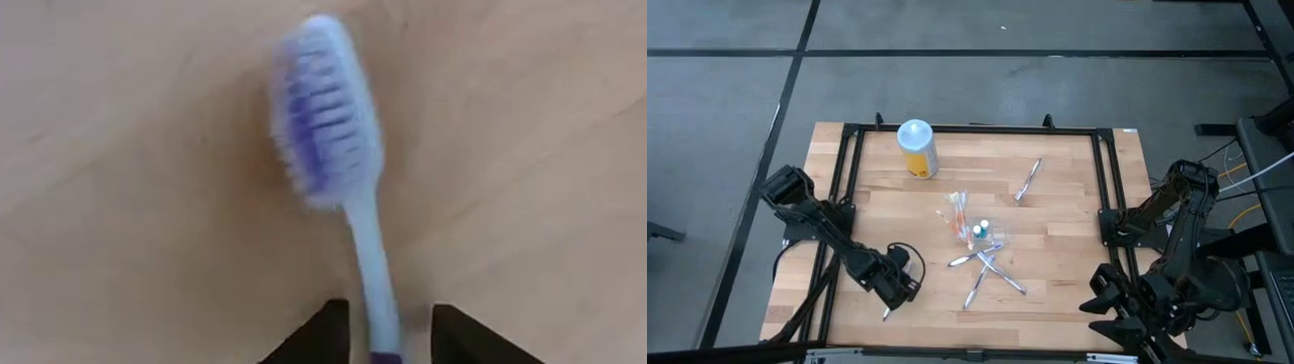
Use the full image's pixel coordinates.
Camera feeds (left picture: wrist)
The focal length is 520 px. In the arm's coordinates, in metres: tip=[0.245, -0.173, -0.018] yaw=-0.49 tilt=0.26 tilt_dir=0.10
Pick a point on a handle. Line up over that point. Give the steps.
Handle: at (377, 286)
Spot straight below the gripper: (388, 325)
Offset right in the image ~ -0.004 m
Offset up in the image ~ 0.012 m
Image right, in the arm's axes = (cos(yaw), sin(yaw)) = (cos(-0.49), sin(-0.49)) = (0.882, -0.471)
Image up, in the arm's axes = (-sin(yaw), cos(yaw)) = (0.471, 0.882)
Move = offset right * image right + offset up * image up = -0.004 * (0.882, -0.471) + 0.012 * (0.471, 0.882) = (0.002, 0.012) m
New position = tip + move = (0.245, -0.173) + (0.002, 0.012) = (0.247, -0.161) m
Length of the move = sqrt(0.002**2 + 0.012**2) = 0.012 m
Lined up already (within 0.02 m)? 0.012 < 0.02, so yes
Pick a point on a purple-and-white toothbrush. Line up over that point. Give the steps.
Purple-and-white toothbrush: at (336, 120)
Spot straight below the gripper: (388, 325)
Offset right in the image ~ -0.013 m
Offset up in the image ~ 0.043 m
Image right, in the arm's axes = (cos(yaw), sin(yaw)) = (cos(-0.49), sin(-0.49)) = (0.882, -0.471)
Image up, in the arm's axes = (-sin(yaw), cos(yaw)) = (0.471, 0.882)
Move = offset right * image right + offset up * image up = -0.013 * (0.882, -0.471) + 0.043 * (0.471, 0.882) = (0.009, 0.044) m
New position = tip + move = (0.245, -0.173) + (0.009, 0.044) = (0.254, -0.129) m
Length of the move = sqrt(0.009**2 + 0.044**2) = 0.045 m
Lined up already (within 0.02 m)? 0.045 >= 0.02, so no
